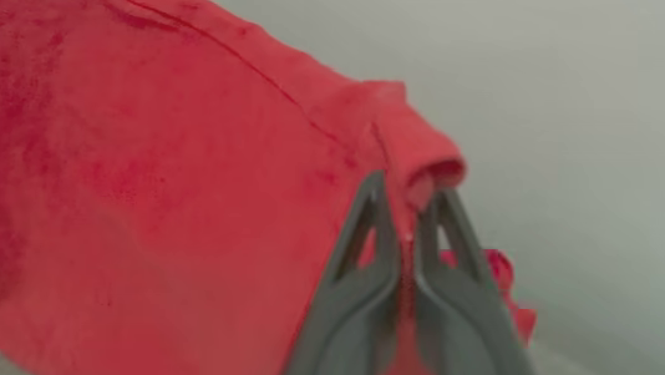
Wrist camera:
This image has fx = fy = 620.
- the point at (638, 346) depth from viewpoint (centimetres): 46.1
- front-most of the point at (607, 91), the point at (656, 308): point at (607, 91)
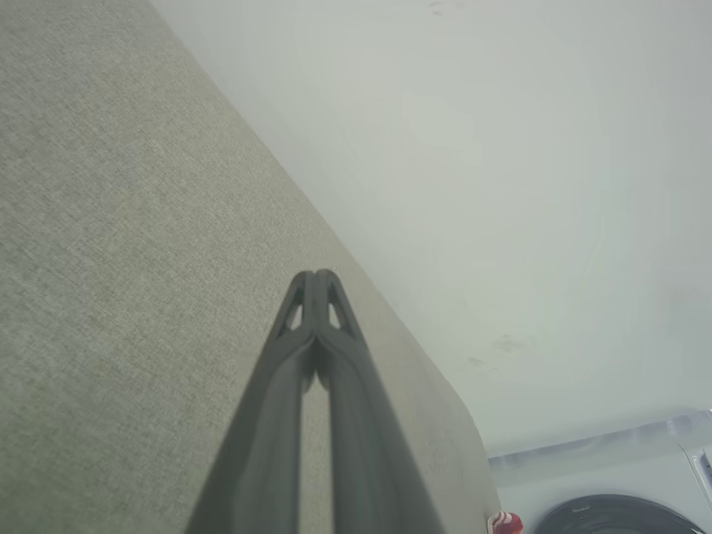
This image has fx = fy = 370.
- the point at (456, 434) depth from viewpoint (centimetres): 52.7
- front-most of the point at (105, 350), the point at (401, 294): point at (105, 350)
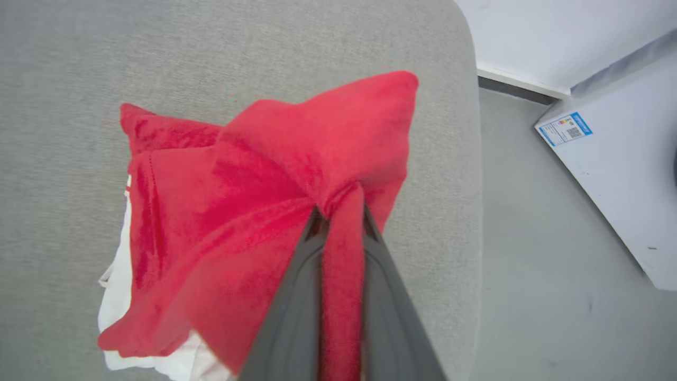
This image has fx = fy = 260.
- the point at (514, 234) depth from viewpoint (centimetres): 71.5
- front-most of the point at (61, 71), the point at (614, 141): point at (61, 71)
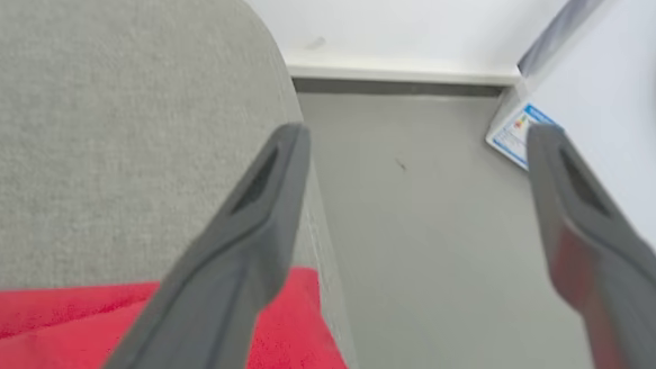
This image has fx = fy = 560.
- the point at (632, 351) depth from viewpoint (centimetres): 6.5
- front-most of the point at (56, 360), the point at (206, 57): point at (56, 360)
